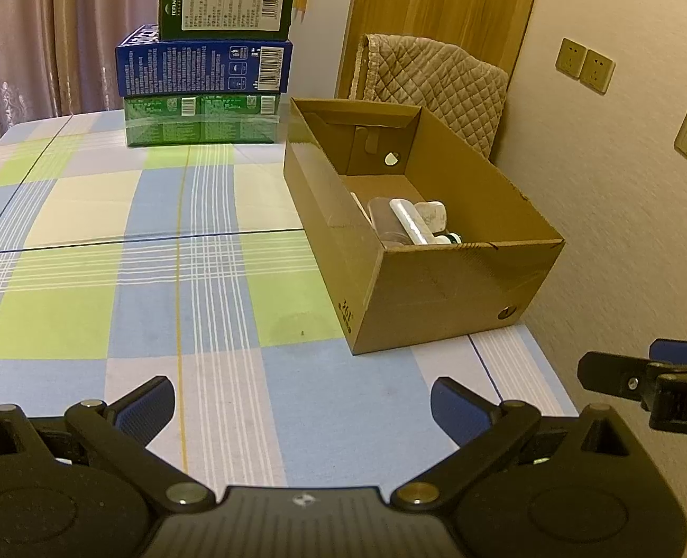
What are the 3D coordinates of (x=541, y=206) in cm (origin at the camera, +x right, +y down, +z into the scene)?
(52.5, -18.9, 93.9)

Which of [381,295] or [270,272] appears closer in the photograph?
[381,295]

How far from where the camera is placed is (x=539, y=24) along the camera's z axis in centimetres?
78.9

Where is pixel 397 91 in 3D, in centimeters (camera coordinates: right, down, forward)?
(12.8, -42.0, 81.2)

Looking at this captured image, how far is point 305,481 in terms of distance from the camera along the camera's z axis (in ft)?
0.90

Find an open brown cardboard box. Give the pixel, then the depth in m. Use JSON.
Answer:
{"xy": [439, 287], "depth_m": 0.334}

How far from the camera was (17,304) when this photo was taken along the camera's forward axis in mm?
322

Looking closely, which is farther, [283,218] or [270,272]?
[283,218]

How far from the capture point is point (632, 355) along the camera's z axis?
2.309ft

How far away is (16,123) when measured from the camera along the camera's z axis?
1160mm

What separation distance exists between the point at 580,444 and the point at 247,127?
65.8 centimetres

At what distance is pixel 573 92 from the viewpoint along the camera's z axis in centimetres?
76.3

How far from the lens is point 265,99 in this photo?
59.3 cm

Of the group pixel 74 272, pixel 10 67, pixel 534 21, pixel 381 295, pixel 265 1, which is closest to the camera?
pixel 381 295

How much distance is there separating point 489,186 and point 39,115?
5.664ft

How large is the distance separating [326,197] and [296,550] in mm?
368

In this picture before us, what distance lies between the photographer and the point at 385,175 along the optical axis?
25.14 inches

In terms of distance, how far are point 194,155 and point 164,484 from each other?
2.029ft
